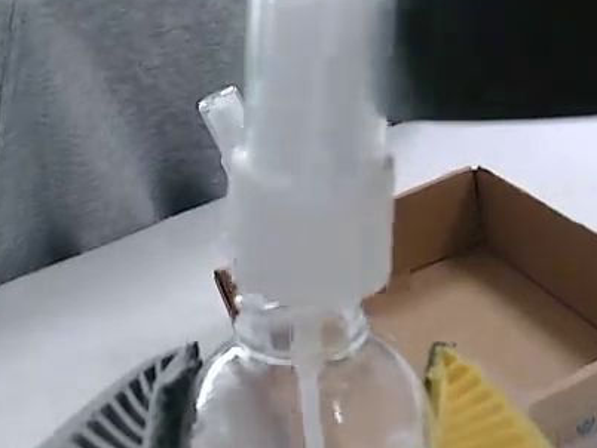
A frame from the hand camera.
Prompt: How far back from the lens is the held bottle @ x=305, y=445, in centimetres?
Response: The camera is 10.3 cm from the held bottle @ x=305, y=445.

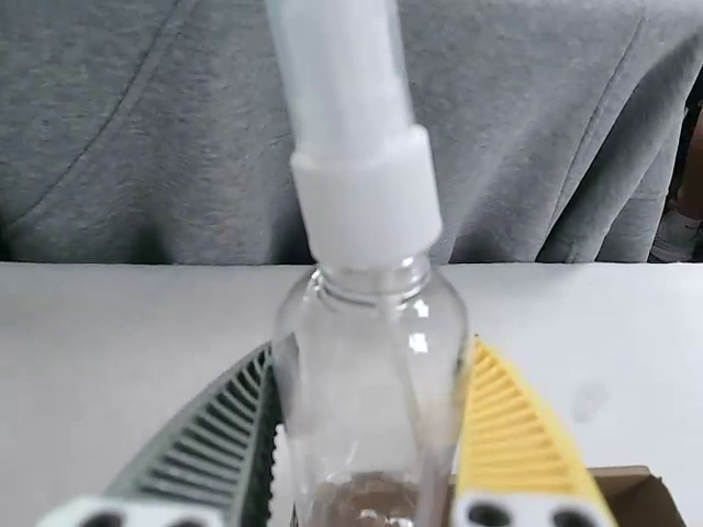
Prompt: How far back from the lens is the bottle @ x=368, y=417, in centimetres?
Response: The camera is 9.9 cm from the bottle @ x=368, y=417.

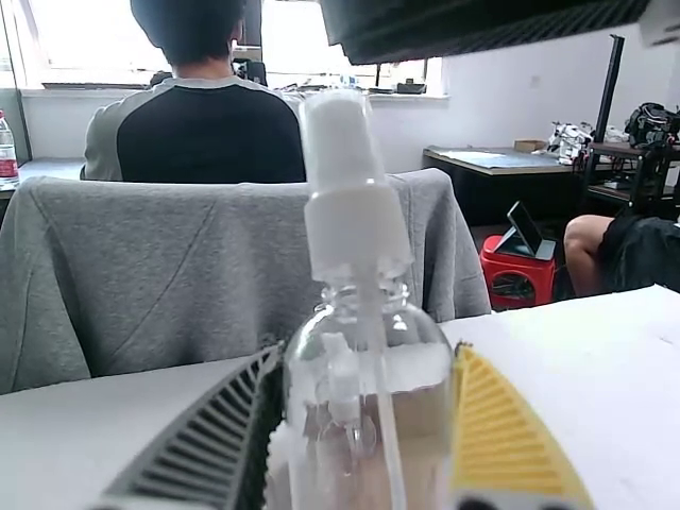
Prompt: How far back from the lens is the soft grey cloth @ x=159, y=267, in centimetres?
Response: The camera is 46.9 cm from the soft grey cloth @ x=159, y=267.

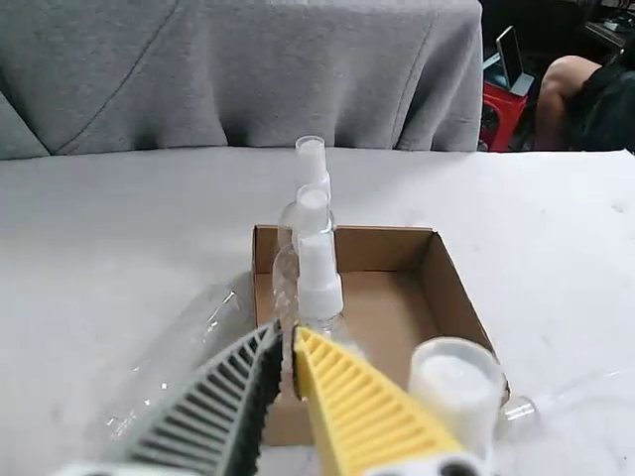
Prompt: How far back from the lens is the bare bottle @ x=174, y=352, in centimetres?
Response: The camera is 32.1 cm from the bare bottle @ x=174, y=352.

